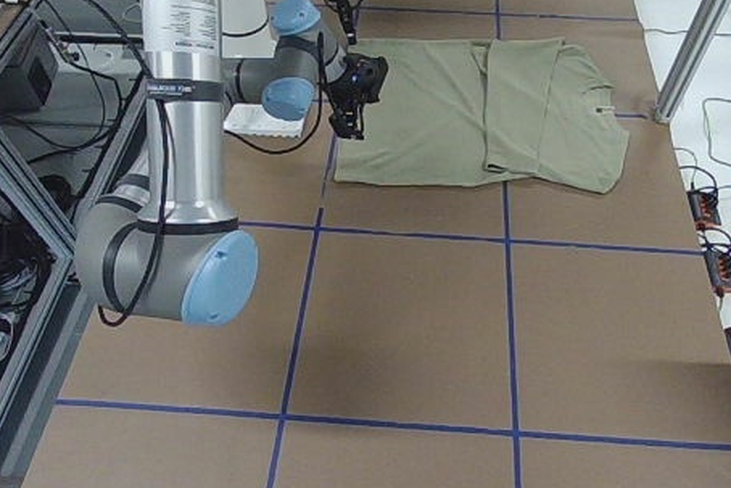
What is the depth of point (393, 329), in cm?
111.6
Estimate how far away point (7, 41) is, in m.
1.679
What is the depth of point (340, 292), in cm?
116.1
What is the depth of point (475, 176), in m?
1.338
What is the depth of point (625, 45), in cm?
161.9
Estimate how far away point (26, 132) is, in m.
2.437
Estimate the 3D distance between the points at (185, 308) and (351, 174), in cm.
70.3
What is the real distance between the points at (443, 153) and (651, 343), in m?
0.604
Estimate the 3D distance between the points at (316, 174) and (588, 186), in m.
0.604
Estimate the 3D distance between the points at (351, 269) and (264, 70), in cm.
42.7
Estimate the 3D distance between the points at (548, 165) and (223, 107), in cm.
84.1
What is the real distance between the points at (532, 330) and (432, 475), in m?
0.328
